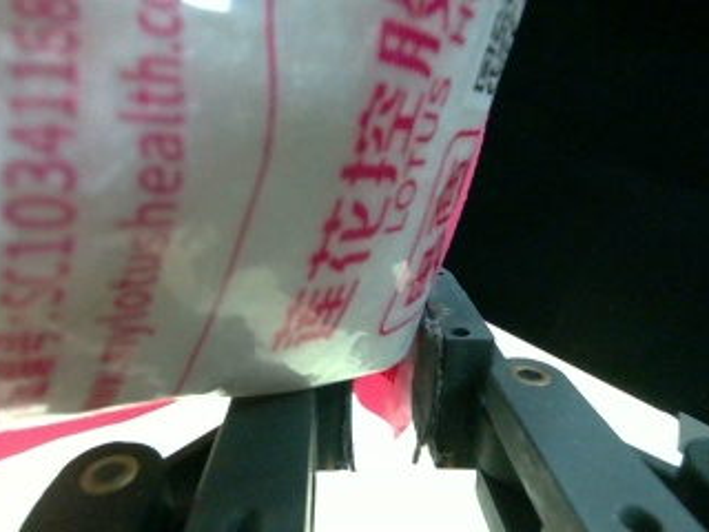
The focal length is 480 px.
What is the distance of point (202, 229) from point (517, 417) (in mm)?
48

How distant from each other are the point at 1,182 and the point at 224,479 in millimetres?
37

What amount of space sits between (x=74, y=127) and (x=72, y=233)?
1.0 centimetres

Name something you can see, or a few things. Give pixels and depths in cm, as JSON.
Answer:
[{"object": "packet", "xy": [196, 200], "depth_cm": 4.9}]

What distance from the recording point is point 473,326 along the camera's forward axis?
8.0cm

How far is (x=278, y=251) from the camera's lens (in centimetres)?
5.6

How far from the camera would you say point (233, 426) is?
2.40 inches

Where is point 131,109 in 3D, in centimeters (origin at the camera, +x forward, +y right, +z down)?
(4.3, -2.0, -1.4)

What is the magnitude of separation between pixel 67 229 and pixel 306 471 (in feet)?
0.119

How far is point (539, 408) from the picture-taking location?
0.067m

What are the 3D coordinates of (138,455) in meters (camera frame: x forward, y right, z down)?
(0.059, -0.027, 0.024)

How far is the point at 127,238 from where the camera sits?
0.048m

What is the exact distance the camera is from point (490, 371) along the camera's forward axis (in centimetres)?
7.5

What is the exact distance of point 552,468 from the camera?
5.7cm

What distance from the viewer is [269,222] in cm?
5.4
